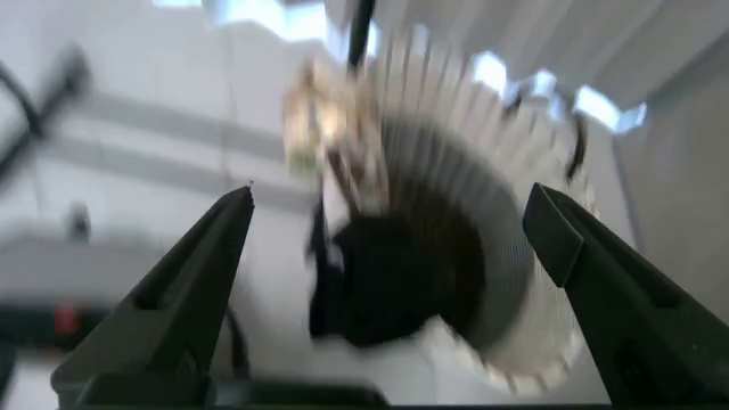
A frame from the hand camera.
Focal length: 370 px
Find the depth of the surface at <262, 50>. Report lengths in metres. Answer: 1.154 m
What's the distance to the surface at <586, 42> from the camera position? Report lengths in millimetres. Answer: 1077 mm
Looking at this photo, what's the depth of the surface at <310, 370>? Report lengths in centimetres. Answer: 76.3 cm
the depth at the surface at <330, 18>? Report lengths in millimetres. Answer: 1145 mm
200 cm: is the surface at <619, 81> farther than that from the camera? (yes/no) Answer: No
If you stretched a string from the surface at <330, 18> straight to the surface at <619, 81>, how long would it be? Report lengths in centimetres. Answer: 94.2 cm
